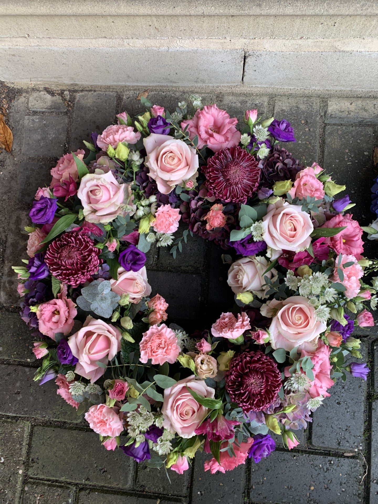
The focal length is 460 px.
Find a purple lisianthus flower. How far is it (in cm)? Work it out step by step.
Position in the image: (248, 246)
Endpoints: (229, 244), (266, 246)
Size in the image = √((266 - 229)² + (246 - 244)²) = 37 px
Real size ≈ 6.0 cm
Depth = focal length × real size / size in the image = 460 × 6.0 / 37 = 74.6 cm
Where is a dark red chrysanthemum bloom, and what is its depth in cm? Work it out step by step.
Position in the image: (253, 380)
Endpoints: (250, 350), (255, 410)
Size in the image = √((255 - 250)² + (410 - 350)²) = 60 px
Real size ≈ 9.1 cm
Depth = focal length × real size / size in the image = 460 × 9.1 / 60 = 69.8 cm
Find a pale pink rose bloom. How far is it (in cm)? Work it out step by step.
Position in the image: (94, 347)
Endpoints: (83, 376), (104, 321)
Size in the image = √((104 - 83)² + (376 - 321)²) = 59 px
Real size ≈ 9.2 cm
Depth = focal length × real size / size in the image = 460 × 9.2 / 59 = 71.7 cm
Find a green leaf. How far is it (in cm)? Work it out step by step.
Position in the image: (60, 226)
Endpoints: (41, 243), (75, 214)
Size in the image = √((75 - 41)² + (243 - 214)²) = 45 px
Real size ≈ 7.3 cm
Depth = focal length × real size / size in the image = 460 × 7.3 / 45 = 74.6 cm
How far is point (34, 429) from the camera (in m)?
0.94
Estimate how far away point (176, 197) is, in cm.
79.5
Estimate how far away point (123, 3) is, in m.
0.78
